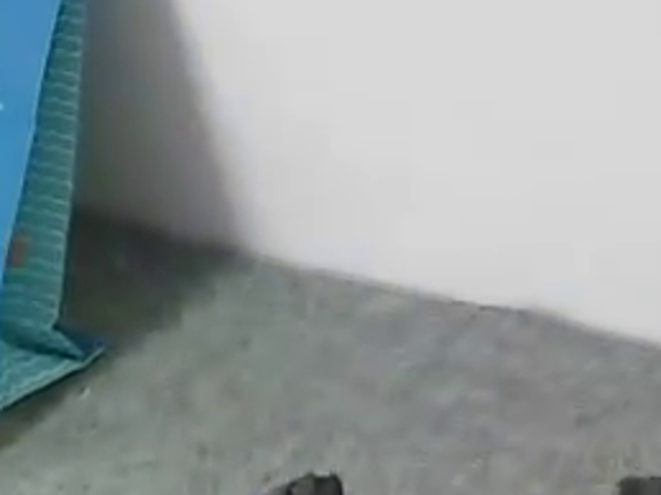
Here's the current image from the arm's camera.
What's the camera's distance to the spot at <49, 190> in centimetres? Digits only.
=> 52.0
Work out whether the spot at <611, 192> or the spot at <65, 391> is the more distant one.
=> spot at <65, 391>
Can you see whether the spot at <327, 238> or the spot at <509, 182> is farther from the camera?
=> spot at <327, 238>
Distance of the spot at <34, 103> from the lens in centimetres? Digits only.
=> 50.3
